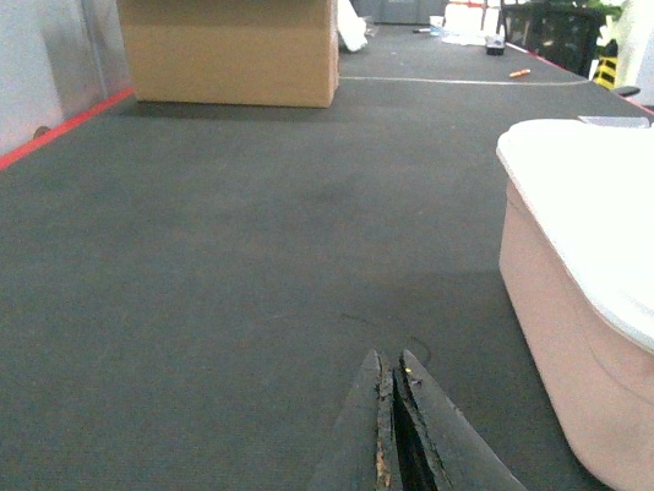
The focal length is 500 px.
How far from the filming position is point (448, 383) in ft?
1.272

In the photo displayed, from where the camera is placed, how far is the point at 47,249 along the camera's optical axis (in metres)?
0.581

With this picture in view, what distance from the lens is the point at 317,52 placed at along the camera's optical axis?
1069mm

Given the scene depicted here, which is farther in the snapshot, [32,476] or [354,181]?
[354,181]

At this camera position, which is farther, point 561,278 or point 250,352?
point 250,352

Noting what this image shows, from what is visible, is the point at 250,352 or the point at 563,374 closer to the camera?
the point at 563,374

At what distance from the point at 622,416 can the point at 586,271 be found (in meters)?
0.084

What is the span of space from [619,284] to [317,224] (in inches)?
16.92

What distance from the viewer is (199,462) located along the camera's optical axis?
0.330 metres

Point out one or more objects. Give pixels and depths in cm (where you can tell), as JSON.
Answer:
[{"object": "box", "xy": [581, 355], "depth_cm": 29.4}, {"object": "carton", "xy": [229, 38]}]

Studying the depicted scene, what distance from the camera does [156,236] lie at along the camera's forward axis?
0.608m

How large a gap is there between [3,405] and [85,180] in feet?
1.528

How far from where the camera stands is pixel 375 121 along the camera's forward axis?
1.052 metres

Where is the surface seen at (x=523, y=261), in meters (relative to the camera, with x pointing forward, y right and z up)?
(0.413, 0.166, -0.013)

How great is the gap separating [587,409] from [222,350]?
282 millimetres

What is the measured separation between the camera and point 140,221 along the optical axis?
64.6 centimetres

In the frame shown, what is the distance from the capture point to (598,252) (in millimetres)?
262

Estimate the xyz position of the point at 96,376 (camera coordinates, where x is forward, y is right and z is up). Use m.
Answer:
(0.399, -0.185, -0.105)
